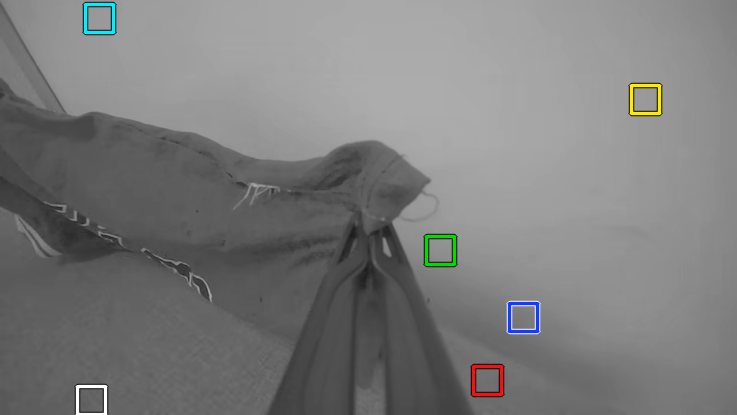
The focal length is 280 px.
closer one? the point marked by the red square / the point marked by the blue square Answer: The point marked by the red square.
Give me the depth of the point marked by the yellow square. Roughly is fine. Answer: Approx. 0.21 m.
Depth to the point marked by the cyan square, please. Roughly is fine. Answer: Approx. 0.44 m.
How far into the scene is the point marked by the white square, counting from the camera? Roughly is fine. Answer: Approx. 0.18 m.
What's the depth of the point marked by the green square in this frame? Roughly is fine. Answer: Approx. 0.39 m.
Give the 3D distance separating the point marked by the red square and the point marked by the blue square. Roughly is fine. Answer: Approx. 0.19 m.
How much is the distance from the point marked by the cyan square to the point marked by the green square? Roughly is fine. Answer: Approx. 0.65 m.
